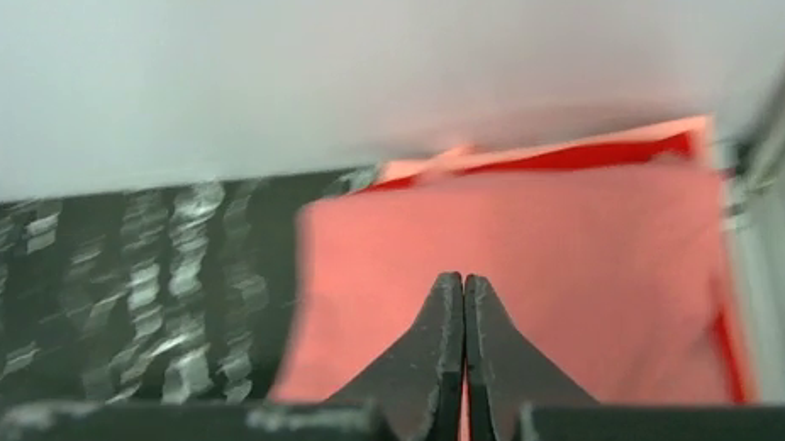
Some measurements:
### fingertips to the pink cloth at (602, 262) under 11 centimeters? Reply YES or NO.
NO

